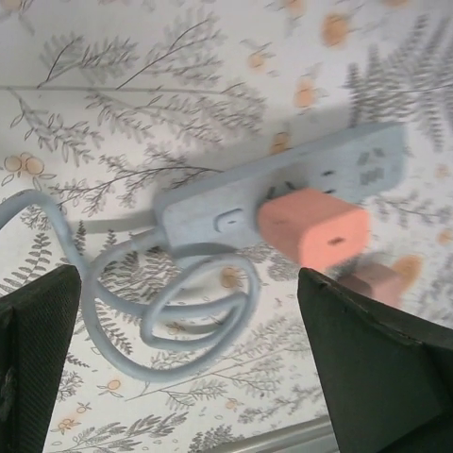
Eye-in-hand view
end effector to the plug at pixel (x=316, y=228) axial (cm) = 3
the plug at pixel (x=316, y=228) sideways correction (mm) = right: 63
